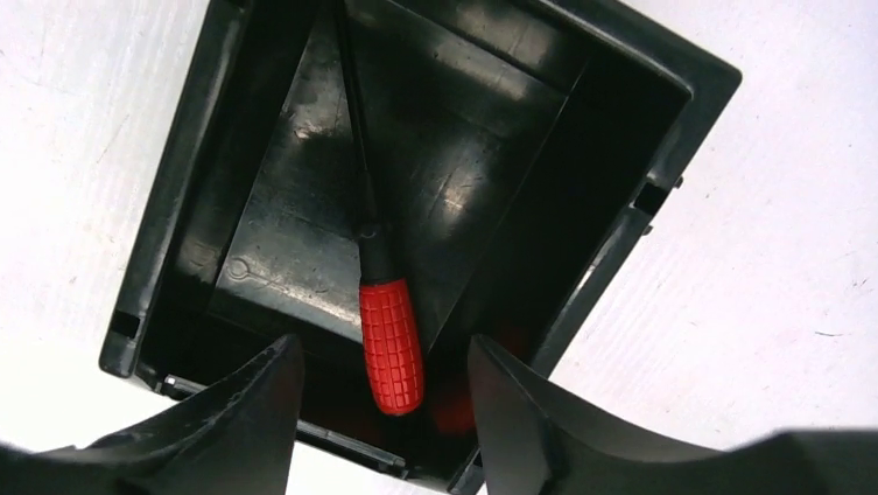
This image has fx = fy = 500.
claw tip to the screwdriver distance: 44 mm.
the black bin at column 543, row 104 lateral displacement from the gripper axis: Right: 59 mm.
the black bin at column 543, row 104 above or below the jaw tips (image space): Above.
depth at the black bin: 191 mm.
